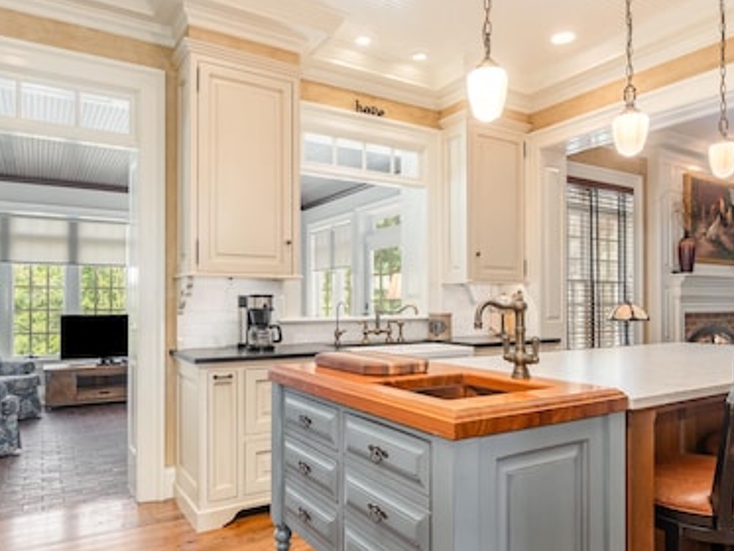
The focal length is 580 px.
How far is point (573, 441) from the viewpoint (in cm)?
146

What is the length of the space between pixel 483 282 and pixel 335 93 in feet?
6.38

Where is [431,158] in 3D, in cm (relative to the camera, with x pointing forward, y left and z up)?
(506, -57, 99)

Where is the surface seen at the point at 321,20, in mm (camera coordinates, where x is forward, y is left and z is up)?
(3873, 277, 1621)

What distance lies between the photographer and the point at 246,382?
339 cm

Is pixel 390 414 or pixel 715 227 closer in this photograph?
pixel 390 414

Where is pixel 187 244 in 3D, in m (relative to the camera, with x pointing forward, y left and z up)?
(3.60, 1.08, 0.17)

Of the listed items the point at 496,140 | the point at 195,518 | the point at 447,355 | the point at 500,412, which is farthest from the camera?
the point at 496,140

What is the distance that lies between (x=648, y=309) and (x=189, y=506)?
5.19 m

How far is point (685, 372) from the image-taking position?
2.04 meters

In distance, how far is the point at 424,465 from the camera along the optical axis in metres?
1.36

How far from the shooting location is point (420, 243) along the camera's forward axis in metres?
5.14

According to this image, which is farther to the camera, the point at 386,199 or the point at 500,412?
the point at 386,199

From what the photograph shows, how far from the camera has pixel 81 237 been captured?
8354mm

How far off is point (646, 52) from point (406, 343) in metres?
2.74

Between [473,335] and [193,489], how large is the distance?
2.71 meters

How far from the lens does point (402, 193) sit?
5.36 m

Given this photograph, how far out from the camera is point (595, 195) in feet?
20.0

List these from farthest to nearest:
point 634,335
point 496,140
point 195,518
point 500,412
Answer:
1. point 634,335
2. point 496,140
3. point 195,518
4. point 500,412

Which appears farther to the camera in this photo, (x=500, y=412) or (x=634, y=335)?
(x=634, y=335)

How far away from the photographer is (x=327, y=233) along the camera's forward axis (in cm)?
812

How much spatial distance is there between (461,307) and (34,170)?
5.82 m

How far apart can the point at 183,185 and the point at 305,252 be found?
497 centimetres
